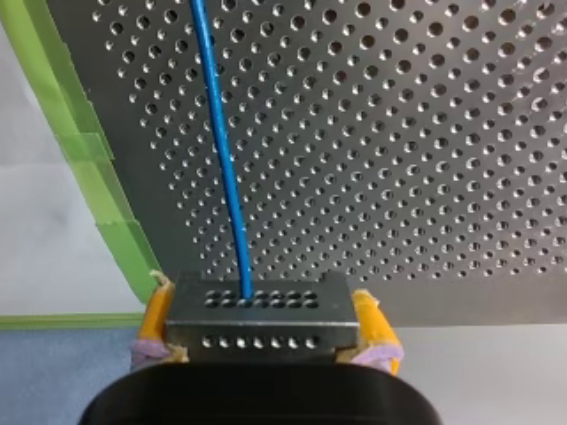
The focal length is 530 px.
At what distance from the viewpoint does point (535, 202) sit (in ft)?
1.32

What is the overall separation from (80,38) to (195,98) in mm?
87

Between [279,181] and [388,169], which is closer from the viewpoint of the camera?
[388,169]

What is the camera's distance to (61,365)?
670mm

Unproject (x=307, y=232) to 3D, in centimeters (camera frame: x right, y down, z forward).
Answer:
(2.0, 1.7, 45.1)

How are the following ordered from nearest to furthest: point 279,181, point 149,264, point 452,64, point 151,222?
point 452,64, point 279,181, point 151,222, point 149,264

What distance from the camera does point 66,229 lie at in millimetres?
492

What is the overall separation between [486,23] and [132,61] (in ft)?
0.76

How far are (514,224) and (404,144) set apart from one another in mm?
108

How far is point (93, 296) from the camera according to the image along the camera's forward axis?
1.828ft

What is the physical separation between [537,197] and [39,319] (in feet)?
1.73

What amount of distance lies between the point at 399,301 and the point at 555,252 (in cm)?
13.2

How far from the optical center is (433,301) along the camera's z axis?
481 millimetres

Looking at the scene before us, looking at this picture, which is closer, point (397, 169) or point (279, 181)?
point (397, 169)

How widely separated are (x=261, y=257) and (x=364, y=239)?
0.09m

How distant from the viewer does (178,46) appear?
0.36 metres

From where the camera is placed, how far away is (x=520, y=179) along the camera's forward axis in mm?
389

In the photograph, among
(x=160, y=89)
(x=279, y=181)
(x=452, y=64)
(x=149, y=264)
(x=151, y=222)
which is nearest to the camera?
(x=452, y=64)

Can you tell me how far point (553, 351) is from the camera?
503 millimetres

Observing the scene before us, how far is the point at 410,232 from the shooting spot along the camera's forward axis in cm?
43.3

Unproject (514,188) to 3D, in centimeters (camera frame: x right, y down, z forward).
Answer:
(16.6, -1.7, 39.4)

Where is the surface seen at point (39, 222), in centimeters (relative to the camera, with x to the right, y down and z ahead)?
(-23.0, 0.9, 49.5)

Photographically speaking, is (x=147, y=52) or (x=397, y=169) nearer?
(x=147, y=52)
